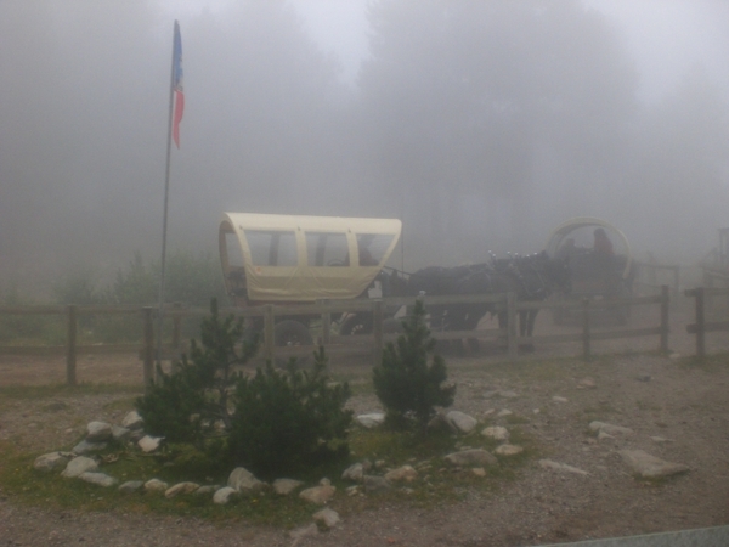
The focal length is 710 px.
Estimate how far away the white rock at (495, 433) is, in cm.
694.5
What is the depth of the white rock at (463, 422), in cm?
718.4
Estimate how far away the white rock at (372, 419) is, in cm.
752.9
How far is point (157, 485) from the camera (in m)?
5.71
